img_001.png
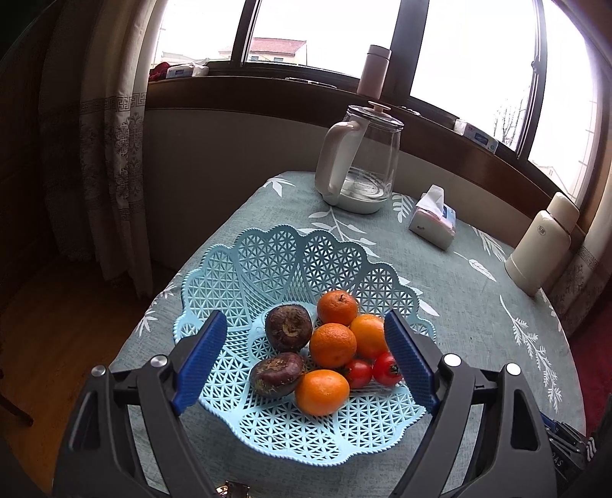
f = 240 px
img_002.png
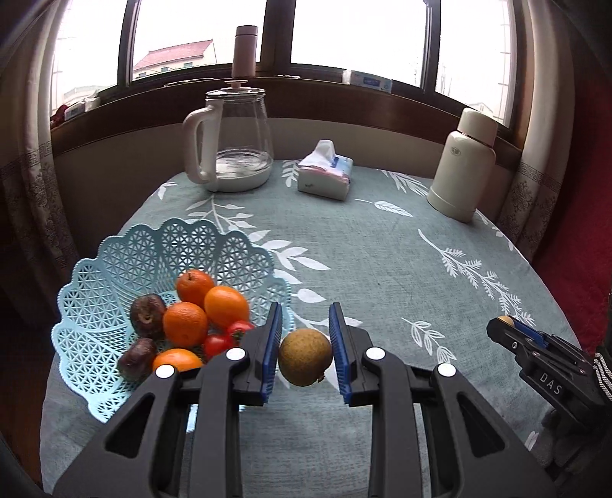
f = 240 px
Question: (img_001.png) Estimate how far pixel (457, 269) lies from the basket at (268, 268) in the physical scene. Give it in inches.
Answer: 12.9

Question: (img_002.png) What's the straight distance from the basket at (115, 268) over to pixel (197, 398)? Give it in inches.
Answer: 8.2

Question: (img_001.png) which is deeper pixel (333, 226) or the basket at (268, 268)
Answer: pixel (333, 226)

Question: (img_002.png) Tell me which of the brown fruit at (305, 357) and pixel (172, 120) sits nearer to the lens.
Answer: brown fruit at (305, 357)

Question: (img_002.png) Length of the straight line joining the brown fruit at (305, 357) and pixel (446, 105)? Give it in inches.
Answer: 37.2

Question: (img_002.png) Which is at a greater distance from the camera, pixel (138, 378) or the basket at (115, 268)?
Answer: basket at (115, 268)

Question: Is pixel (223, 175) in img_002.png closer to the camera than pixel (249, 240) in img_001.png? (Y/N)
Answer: N

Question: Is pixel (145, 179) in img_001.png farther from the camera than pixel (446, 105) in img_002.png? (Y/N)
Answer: Y

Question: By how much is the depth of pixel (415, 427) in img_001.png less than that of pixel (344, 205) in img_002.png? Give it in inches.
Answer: 9.9

